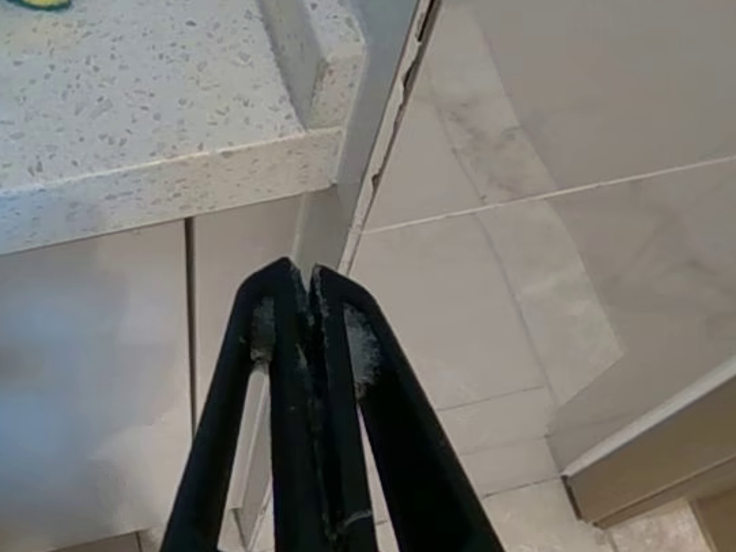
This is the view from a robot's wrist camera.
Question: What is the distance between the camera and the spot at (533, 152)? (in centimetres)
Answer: 33.0 cm

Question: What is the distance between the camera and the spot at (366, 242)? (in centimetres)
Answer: 35.1 cm

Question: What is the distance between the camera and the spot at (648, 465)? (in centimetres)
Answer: 95.9 cm

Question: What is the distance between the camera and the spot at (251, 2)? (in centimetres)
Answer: 32.4 cm

